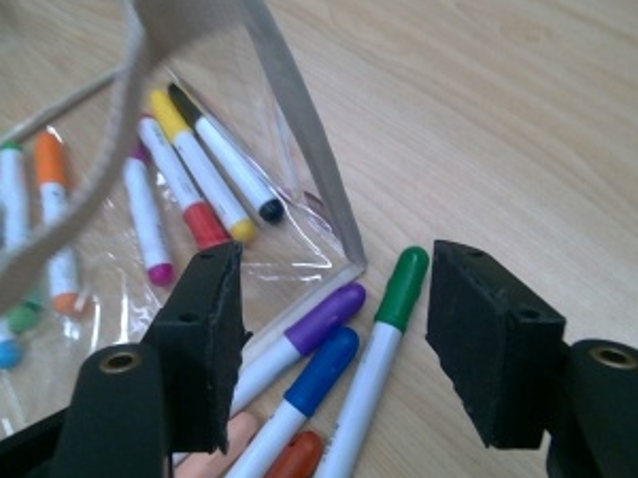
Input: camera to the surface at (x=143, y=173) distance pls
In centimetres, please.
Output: About 28.7 cm.
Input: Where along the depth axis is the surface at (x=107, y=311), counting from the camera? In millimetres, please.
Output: About 261 mm from the camera.
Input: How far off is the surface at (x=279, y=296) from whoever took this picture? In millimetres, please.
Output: About 257 mm.
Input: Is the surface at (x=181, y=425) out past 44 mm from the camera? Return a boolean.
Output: true
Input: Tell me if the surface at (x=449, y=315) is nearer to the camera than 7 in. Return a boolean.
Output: true
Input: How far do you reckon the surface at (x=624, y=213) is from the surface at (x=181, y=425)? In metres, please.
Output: It's about 0.273 m.
